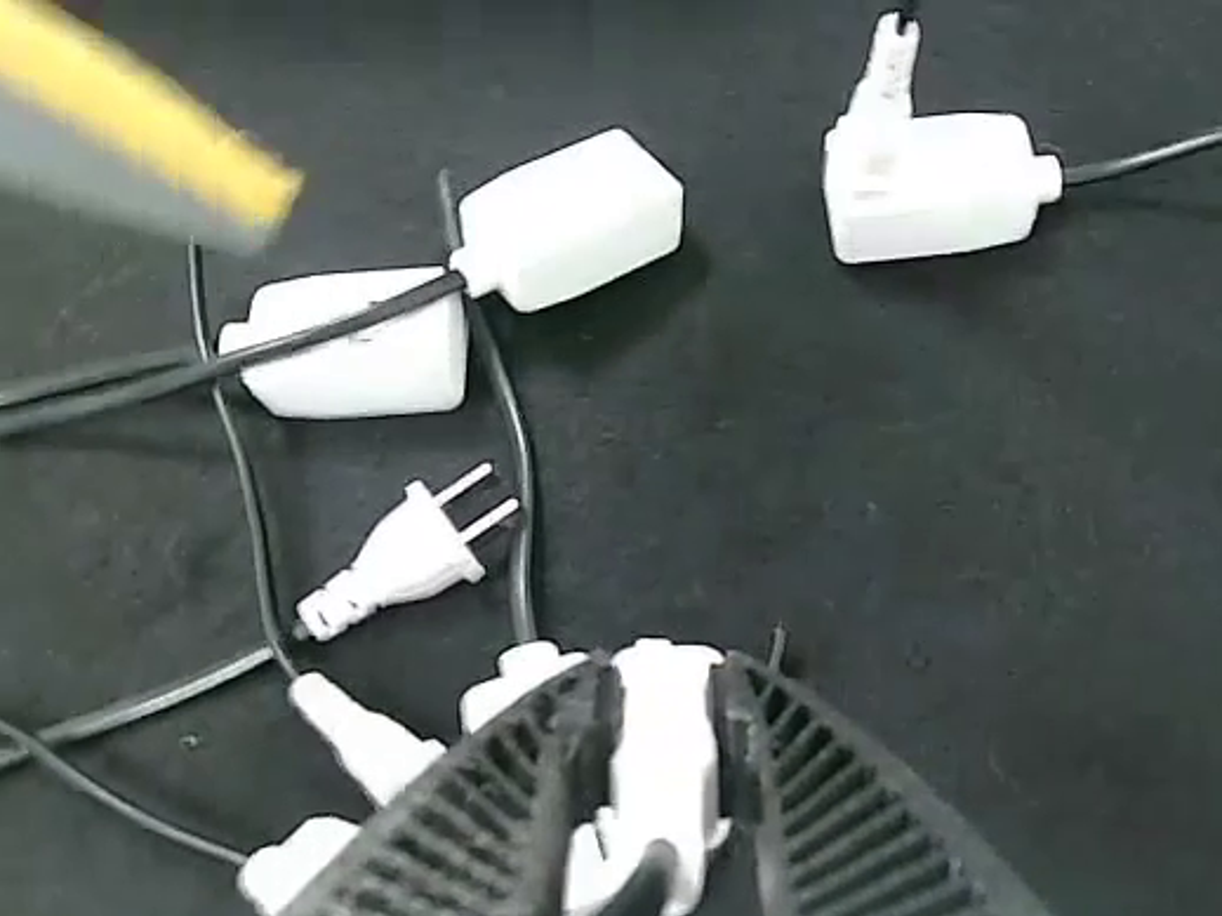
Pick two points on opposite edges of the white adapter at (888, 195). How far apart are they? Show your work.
Real size ≈ 4.5 cm
Edge pixels: (834, 252), (968, 113)
Apparent size = √((968 − 834)² + (252 − 113)²) = 193 px
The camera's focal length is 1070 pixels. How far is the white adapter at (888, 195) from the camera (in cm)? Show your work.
Distance = focal length × real size ÷ apparent size = 1070 × 4.5 ÷ 193 = 24.9 cm
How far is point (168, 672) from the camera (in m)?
0.24
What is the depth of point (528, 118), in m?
0.30
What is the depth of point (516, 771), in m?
0.11
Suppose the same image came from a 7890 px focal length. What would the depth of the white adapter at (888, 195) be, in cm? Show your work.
Distance = focal length × real size ÷ apparent size = 7890 × 4.5 ÷ 193 = 184.0 cm
